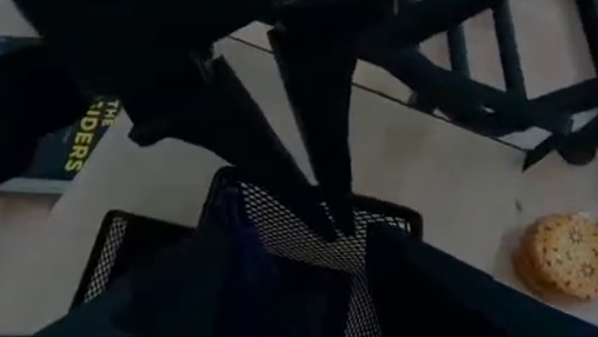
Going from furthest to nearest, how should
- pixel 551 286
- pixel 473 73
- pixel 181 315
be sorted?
pixel 473 73
pixel 551 286
pixel 181 315

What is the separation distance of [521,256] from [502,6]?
0.22 m

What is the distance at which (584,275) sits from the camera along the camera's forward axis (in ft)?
1.03

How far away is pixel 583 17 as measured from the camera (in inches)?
16.48

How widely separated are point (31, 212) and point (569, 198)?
1.373 feet

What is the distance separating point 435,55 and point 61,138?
31.5 centimetres

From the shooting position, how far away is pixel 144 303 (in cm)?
6.4

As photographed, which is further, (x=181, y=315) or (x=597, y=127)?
(x=597, y=127)

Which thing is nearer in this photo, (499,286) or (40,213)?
(499,286)

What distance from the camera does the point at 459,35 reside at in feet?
1.32

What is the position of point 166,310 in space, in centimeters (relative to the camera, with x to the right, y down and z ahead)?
(-2.0, 2.1, 6.4)

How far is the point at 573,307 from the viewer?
1.096ft

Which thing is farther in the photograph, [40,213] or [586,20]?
[586,20]

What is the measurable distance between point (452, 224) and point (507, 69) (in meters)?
0.14

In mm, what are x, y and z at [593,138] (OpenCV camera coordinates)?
(228, -23, 377)

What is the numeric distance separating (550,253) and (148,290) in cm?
31.9

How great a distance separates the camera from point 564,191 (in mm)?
362

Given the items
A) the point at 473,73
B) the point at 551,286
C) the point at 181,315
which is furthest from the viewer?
the point at 473,73

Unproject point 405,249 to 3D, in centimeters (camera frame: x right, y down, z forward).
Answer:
(2.0, 1.6, 9.1)

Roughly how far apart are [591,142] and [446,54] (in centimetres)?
13.0

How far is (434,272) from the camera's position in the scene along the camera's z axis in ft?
0.26

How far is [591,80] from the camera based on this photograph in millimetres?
368

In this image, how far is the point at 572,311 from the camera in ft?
1.10
